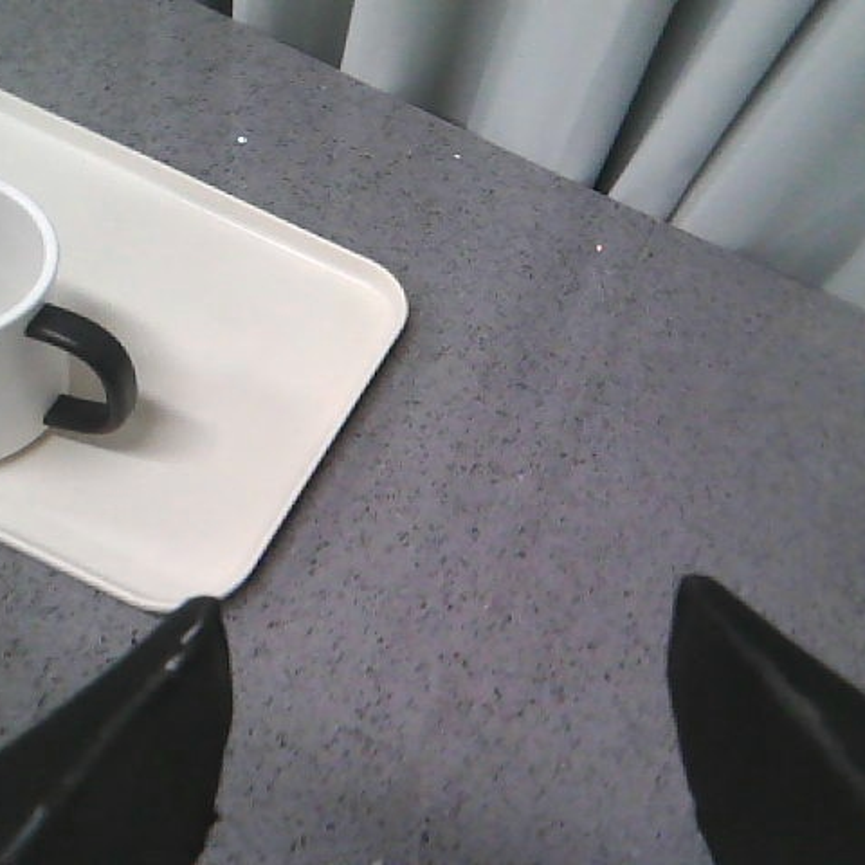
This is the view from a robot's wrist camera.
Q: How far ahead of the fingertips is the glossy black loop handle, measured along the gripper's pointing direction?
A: approx. 0.215 m
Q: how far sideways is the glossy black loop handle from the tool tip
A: 0.145 m left
